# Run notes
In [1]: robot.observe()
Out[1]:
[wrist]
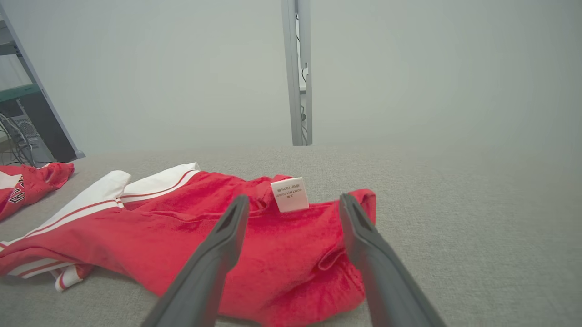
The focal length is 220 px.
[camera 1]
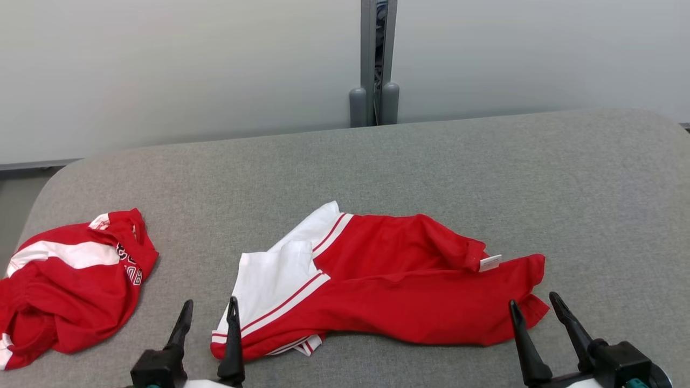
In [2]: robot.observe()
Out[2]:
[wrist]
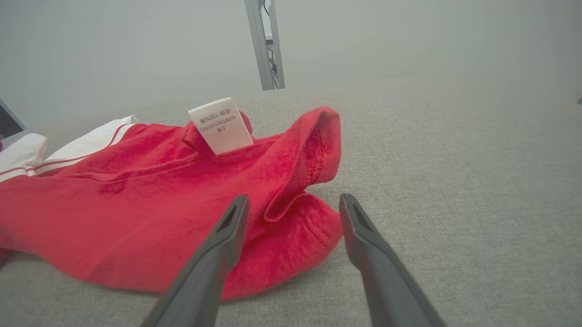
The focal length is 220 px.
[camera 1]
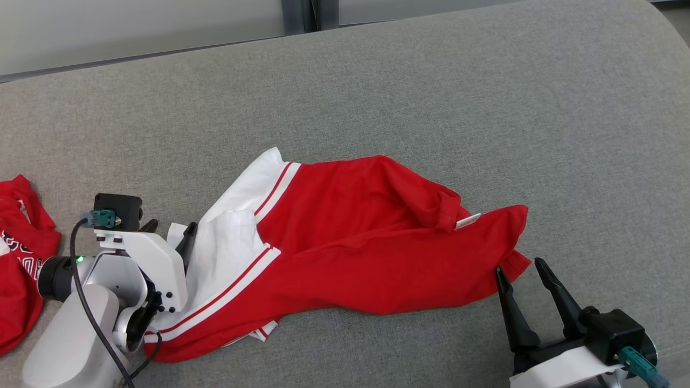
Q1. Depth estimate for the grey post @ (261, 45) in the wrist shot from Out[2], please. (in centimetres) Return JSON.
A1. {"value_cm": 62}

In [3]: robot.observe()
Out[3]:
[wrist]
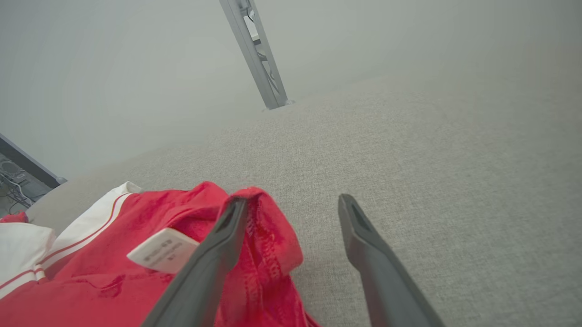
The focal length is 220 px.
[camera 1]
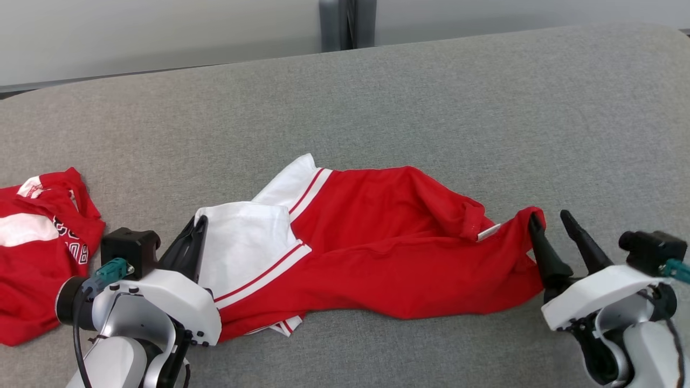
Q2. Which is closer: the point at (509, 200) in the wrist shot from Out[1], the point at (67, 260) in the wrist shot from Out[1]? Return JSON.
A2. {"value": "point at (67, 260) in the wrist shot from Out[1]"}

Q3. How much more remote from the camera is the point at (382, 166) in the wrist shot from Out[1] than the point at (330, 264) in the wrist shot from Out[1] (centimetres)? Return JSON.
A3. {"value_cm": 20}

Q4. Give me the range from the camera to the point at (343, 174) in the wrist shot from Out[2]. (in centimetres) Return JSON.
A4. {"value_cm": 19}

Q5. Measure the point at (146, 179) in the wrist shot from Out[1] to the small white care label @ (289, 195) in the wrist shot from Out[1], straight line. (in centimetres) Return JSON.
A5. {"value_cm": 25}

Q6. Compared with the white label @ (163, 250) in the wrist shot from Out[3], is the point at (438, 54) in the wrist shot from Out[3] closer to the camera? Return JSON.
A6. {"value": false}

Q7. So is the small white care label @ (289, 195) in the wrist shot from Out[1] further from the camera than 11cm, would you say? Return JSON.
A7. {"value": true}

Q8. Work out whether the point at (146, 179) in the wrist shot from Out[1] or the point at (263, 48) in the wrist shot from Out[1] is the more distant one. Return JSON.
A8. {"value": "point at (263, 48) in the wrist shot from Out[1]"}

